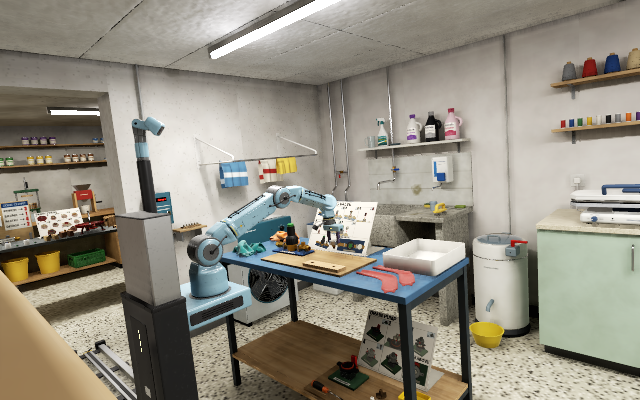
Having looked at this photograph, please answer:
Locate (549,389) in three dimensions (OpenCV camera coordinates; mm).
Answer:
(1260, 1040, 2037)

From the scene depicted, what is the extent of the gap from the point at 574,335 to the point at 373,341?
4.007ft

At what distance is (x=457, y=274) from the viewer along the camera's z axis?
1696 millimetres

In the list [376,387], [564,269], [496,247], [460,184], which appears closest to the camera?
[376,387]

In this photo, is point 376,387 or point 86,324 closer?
point 376,387

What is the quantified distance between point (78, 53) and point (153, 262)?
1871 mm

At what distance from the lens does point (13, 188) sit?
16.426 ft

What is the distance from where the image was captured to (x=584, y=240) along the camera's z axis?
2092mm

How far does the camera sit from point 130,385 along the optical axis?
95.90 inches

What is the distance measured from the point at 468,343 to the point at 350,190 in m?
2.337

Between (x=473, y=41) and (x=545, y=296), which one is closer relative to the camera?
(x=545, y=296)

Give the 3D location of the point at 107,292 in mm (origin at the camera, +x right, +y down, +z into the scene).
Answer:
(-2540, 1106, 4436)

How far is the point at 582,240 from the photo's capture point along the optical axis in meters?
2.099

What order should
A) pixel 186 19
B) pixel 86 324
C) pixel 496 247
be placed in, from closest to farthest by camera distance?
pixel 186 19, pixel 496 247, pixel 86 324

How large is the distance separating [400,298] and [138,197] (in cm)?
216.2

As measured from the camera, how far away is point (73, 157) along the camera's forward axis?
5365 mm

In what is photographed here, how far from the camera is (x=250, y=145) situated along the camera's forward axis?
3.444 metres

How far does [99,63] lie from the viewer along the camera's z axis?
253.2 centimetres

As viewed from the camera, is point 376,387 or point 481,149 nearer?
point 376,387

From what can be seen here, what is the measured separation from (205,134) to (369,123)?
5.134 ft

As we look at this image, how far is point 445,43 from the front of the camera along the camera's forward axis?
2.858 m

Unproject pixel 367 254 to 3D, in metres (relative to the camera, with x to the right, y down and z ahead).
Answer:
(0.250, 0.287, 1.956)

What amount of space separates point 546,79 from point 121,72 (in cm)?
299.6
